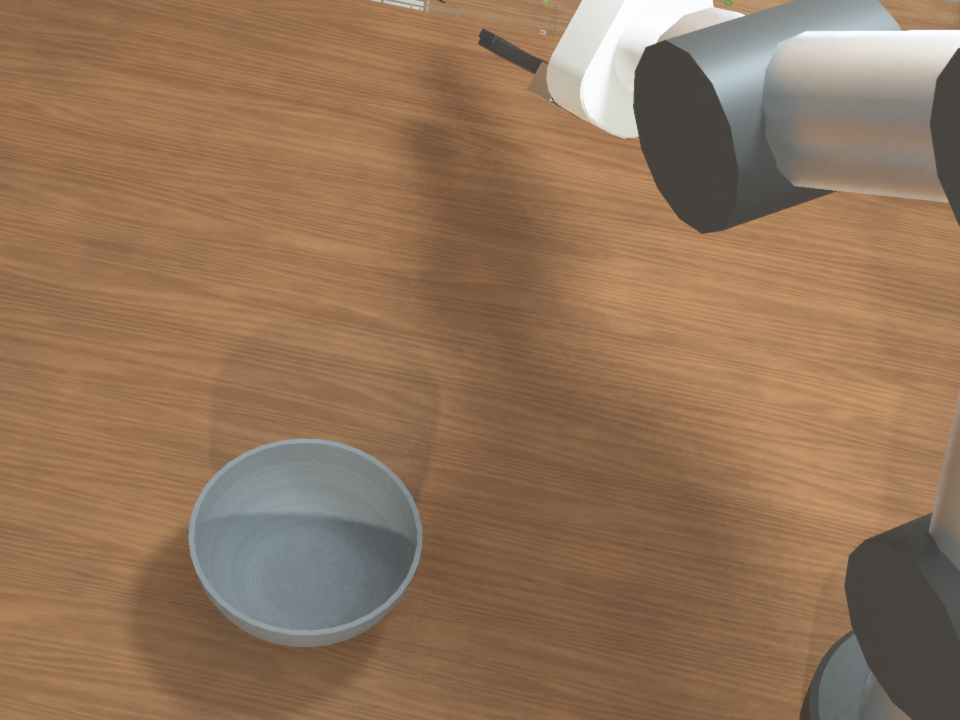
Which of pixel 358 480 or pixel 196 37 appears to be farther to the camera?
pixel 196 37

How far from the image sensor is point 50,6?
1.443 meters

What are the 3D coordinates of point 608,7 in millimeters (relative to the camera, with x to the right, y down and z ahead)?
(71, -194, 1152)

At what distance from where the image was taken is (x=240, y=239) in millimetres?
1328

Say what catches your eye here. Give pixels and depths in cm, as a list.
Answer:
- bowl [305,541]: 118.9 cm

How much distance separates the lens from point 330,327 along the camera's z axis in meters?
1.291

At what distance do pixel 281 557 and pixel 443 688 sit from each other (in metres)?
0.121

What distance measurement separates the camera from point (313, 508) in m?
1.194

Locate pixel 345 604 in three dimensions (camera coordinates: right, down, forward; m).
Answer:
(-0.075, 0.137, 1.166)

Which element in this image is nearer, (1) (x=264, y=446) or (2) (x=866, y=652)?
(2) (x=866, y=652)

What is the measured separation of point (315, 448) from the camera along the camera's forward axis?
1.177 metres

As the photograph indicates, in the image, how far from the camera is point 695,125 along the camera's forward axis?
1.008 metres

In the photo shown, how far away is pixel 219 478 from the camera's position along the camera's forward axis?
1.156 metres

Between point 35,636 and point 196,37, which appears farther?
point 196,37

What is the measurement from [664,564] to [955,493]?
28.3 cm

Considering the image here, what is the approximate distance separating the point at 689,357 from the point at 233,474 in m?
0.307

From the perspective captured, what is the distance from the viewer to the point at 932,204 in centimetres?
139.8

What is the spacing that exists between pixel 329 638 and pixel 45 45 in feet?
1.720
